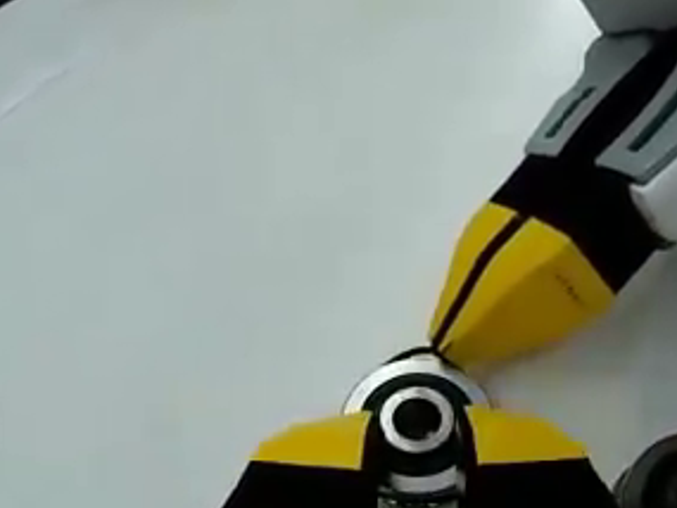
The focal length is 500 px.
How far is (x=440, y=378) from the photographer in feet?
0.456

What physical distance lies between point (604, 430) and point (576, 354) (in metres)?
0.030

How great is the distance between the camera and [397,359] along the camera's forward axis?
0.150 metres

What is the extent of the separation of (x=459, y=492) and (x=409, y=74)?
246mm

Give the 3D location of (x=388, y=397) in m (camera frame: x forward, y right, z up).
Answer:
(0.137, 0.013, -0.040)

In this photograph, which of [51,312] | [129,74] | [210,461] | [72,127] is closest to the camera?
[210,461]

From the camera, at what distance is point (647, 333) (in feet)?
0.496

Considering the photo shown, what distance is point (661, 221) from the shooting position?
10.5 cm

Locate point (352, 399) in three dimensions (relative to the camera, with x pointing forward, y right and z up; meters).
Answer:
(0.141, 0.003, -0.042)

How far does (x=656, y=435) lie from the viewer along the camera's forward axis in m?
0.127

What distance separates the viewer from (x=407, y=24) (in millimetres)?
349

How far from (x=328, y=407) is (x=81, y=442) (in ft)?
0.307

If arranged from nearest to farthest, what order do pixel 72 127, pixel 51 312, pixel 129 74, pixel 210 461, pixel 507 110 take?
pixel 210 461
pixel 51 312
pixel 507 110
pixel 72 127
pixel 129 74

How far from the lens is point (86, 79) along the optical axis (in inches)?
14.76

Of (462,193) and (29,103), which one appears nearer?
(462,193)

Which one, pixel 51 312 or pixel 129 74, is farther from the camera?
pixel 129 74

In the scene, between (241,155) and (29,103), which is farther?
(29,103)

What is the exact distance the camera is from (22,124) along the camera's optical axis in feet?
1.119

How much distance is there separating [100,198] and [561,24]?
33.5 cm

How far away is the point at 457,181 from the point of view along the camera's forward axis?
0.220 m

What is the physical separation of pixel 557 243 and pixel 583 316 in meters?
0.023

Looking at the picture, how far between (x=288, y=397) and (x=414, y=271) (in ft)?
0.220

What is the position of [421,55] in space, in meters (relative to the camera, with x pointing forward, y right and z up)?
(0.309, 0.052, 0.130)
